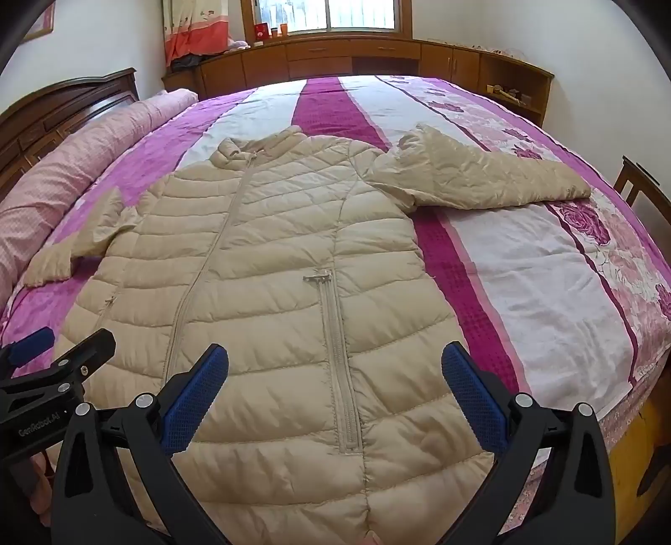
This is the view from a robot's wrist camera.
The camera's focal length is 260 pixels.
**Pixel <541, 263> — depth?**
approximately 0.228 meters

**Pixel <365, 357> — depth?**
approximately 0.162 meters

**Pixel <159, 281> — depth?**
approximately 0.231 meters

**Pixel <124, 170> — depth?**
approximately 0.564 meters

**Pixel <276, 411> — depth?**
approximately 0.139 meters

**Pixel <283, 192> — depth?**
approximately 0.321 meters

